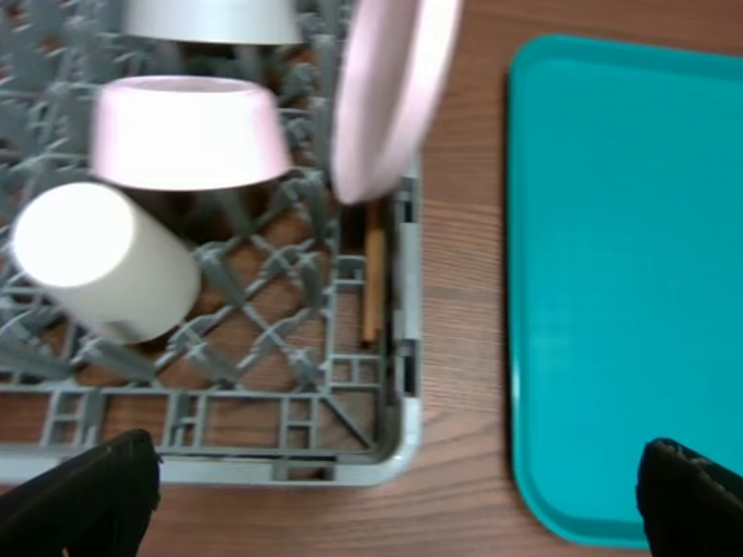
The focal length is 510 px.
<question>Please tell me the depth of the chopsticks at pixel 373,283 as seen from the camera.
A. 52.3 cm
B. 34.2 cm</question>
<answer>B. 34.2 cm</answer>
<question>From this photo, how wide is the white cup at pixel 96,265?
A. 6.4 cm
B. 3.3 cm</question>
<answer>A. 6.4 cm</answer>
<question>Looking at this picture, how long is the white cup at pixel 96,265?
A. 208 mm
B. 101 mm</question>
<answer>B. 101 mm</answer>
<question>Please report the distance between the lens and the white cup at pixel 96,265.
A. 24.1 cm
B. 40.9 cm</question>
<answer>A. 24.1 cm</answer>
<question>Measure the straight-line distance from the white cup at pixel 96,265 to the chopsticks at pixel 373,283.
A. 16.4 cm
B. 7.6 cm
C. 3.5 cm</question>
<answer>A. 16.4 cm</answer>
